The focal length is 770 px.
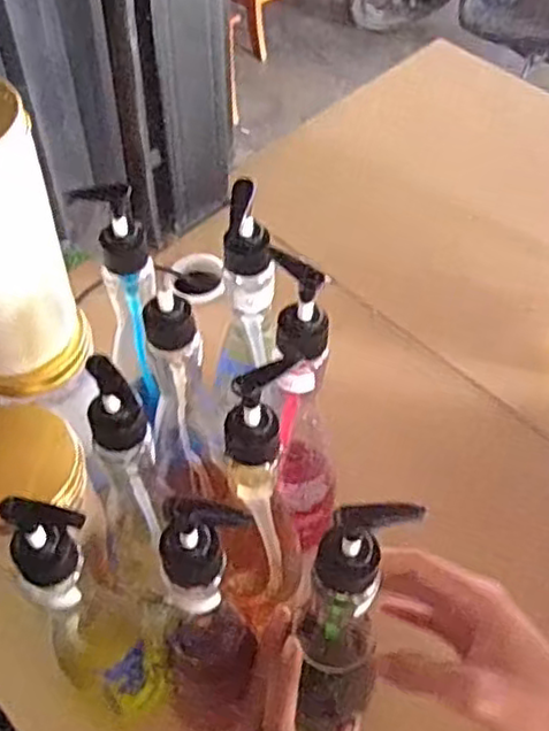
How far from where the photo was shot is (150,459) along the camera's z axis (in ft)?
1.42

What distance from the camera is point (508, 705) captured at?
1.324 ft

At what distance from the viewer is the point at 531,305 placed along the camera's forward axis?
31.88 inches

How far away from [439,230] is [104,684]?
23.08 inches

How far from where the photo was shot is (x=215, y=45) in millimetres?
719

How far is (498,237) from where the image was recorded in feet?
2.80

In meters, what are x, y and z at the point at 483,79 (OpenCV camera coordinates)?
(0.255, -0.350, 1.012)

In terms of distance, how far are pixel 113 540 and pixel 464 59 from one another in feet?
2.65

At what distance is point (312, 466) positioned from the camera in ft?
1.77

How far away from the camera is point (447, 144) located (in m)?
0.93

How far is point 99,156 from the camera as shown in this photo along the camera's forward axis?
71.2cm

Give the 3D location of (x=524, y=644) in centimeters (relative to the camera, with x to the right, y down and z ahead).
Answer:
(13.4, 15.3, 42.1)

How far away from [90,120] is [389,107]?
0.42 metres

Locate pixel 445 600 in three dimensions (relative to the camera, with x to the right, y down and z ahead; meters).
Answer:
(0.097, 0.137, 0.444)

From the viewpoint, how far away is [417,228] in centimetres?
84.8
